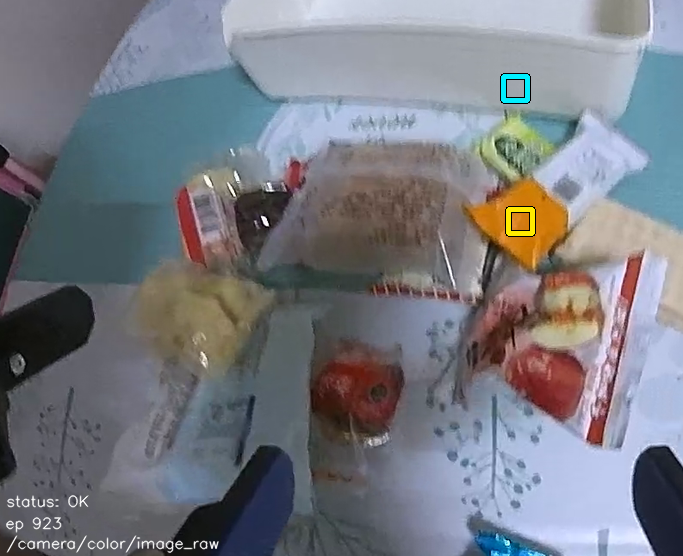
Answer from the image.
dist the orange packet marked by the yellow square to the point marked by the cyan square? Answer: 0.116 meters
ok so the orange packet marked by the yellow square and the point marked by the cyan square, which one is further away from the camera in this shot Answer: the point marked by the cyan square
